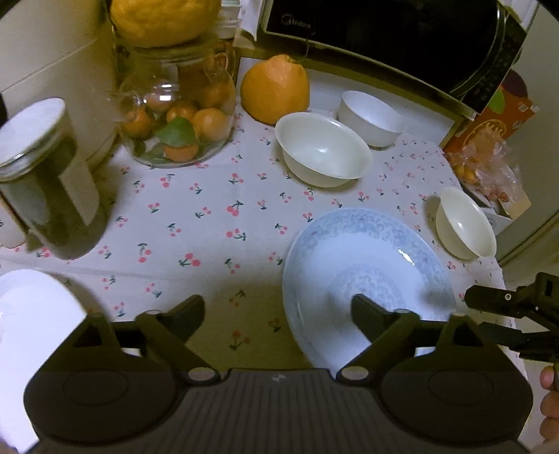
- distance from camera to the blue-patterned white plate @ (367, 265) (inches): 9
- the smaller cream bowl @ (465, 224) rearward offset from the spot at pixel (340, 277) (inches): 3
- the wide cream bowl @ (321, 150) z-depth (inches): 12
